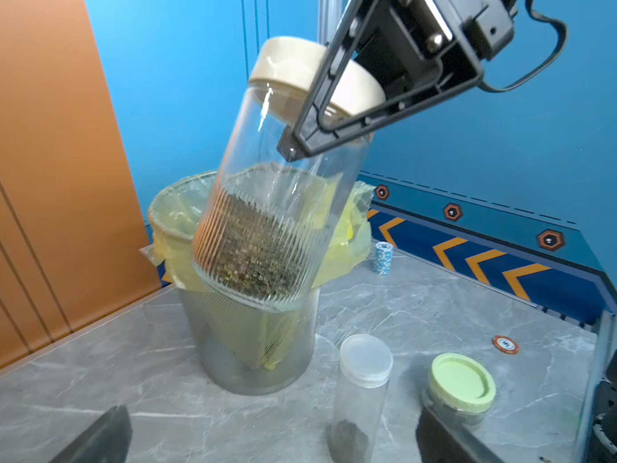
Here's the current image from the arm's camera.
<question>Specify the displacement of the fingertips to the tall jar located at (278,202), resolved along the gripper's left-right, up-down and forward-back axes. I need it in cm. Digits only. Count left and down and forward as positive.</question>
<answer>-0.1, -4.1, 8.1</answer>
